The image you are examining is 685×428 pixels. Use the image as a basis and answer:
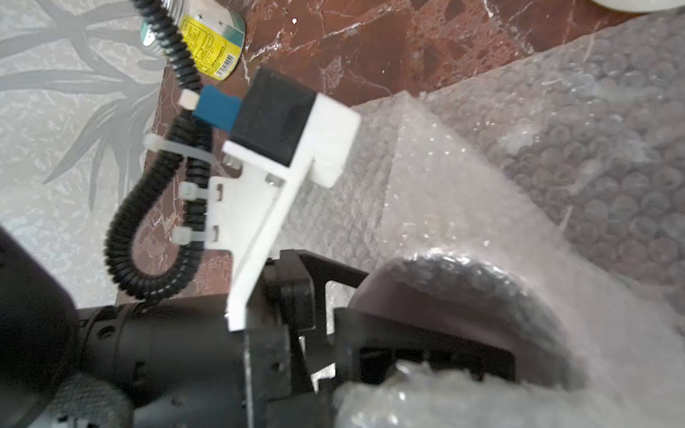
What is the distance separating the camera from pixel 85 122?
1.758ft

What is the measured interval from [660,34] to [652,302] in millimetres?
115

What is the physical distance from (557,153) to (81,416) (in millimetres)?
228

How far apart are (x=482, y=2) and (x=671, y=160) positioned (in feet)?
0.441

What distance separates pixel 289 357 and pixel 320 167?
0.059 m

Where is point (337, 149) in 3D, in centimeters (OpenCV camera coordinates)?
(-0.2, -2.1, 12.1)

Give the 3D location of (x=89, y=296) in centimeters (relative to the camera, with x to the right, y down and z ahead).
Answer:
(-43.5, 13.2, 58.4)

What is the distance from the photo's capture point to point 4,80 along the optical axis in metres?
0.462

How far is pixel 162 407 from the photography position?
11.7cm

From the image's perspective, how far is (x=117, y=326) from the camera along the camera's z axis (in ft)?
0.410

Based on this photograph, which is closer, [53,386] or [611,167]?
[53,386]

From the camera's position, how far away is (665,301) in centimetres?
15.3

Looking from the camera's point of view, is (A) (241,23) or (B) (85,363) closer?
(B) (85,363)

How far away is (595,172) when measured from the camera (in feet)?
0.570

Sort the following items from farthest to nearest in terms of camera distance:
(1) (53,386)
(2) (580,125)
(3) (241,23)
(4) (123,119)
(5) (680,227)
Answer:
(4) (123,119)
(3) (241,23)
(2) (580,125)
(5) (680,227)
(1) (53,386)

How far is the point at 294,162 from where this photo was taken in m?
0.116

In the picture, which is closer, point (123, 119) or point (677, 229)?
point (677, 229)

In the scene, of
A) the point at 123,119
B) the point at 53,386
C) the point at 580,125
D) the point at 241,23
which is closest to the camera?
the point at 53,386

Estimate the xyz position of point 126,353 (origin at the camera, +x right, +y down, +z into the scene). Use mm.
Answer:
(-75, 45, 119)

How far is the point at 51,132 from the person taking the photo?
1.668 ft

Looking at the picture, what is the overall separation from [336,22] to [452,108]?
0.146 m

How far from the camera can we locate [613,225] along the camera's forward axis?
0.548 feet
